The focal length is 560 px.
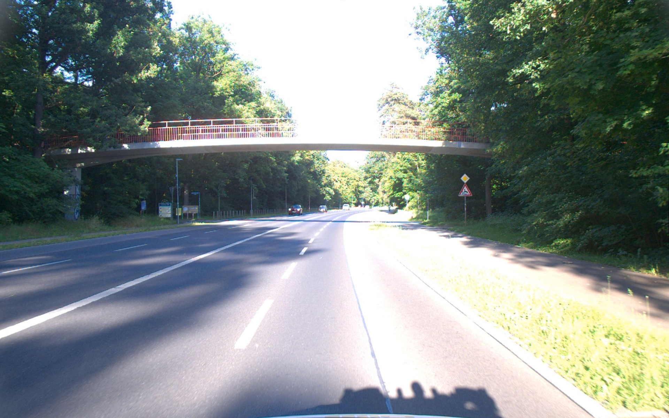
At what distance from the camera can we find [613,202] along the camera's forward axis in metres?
18.0

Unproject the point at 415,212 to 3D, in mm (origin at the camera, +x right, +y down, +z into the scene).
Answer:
(9253, 792, 68749)

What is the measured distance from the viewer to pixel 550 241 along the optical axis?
66.1ft

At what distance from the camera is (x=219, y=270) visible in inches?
527

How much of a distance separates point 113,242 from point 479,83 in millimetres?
15338

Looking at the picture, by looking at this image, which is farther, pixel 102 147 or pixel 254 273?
pixel 102 147

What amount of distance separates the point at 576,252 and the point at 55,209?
1047 inches

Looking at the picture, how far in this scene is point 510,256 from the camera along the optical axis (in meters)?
17.1

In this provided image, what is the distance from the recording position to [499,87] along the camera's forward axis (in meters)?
21.8

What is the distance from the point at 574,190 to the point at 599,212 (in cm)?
103

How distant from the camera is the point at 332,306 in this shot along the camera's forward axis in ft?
28.5

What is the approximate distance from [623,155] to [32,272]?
663 inches

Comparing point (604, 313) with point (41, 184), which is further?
point (41, 184)

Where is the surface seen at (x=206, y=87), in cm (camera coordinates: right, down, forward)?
(-1363, -1151, 5749)

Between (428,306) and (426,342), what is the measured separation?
8.16ft

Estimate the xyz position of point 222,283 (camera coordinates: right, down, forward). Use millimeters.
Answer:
(-2335, 1474, 11138)

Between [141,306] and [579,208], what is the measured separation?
14.0m

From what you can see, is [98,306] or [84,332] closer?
[84,332]

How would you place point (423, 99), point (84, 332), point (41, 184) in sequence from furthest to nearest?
point (423, 99)
point (41, 184)
point (84, 332)

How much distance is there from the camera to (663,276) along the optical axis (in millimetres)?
12021

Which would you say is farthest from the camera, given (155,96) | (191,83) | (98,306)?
(191,83)

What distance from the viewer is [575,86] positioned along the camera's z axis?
1244 centimetres

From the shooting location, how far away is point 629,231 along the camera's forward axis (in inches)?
738
